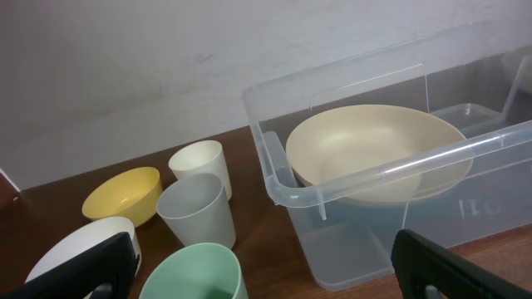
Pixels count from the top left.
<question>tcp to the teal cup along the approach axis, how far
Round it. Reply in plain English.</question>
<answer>Moving straight along its axis, the tool tip reaches the level of the teal cup after 9 cm.</answer>
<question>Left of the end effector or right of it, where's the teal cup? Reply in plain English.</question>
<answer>Aligning the TCP with the teal cup requires a shift to the left.</answer>
